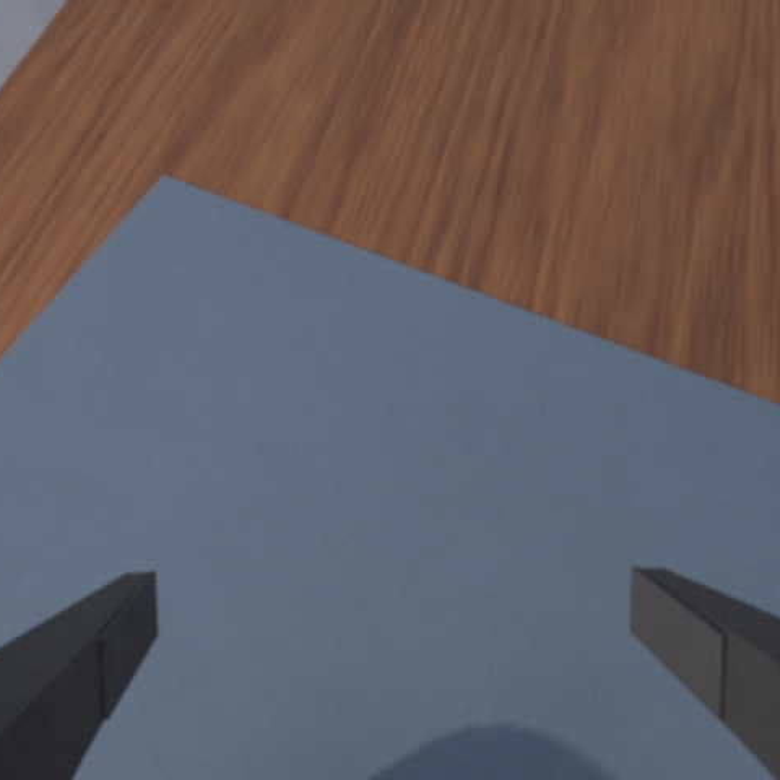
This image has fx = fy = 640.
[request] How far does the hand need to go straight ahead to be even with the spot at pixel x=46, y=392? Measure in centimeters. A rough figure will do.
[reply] 13 cm
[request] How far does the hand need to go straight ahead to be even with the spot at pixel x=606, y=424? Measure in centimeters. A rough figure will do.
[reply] 9 cm
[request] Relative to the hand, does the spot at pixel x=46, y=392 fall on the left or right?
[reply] left
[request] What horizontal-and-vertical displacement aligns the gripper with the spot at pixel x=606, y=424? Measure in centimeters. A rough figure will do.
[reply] right: 8 cm, then up: 2 cm
